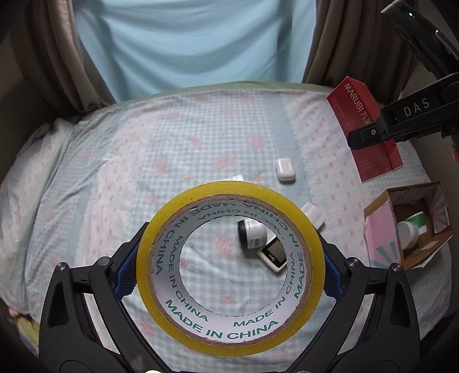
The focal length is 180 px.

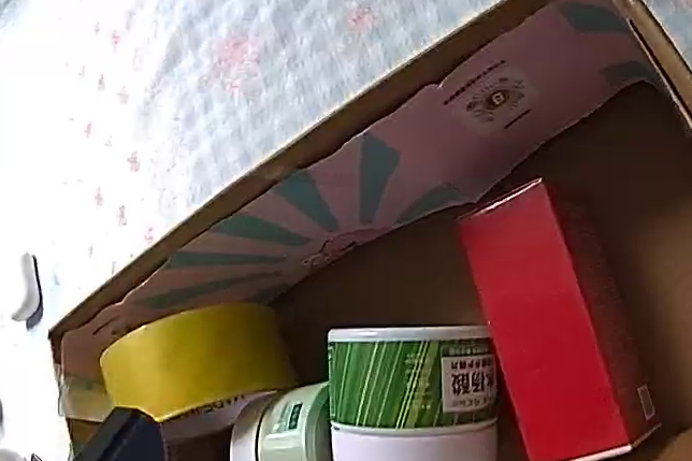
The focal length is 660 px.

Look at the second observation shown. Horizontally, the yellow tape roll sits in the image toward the left.
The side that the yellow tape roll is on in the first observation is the right.
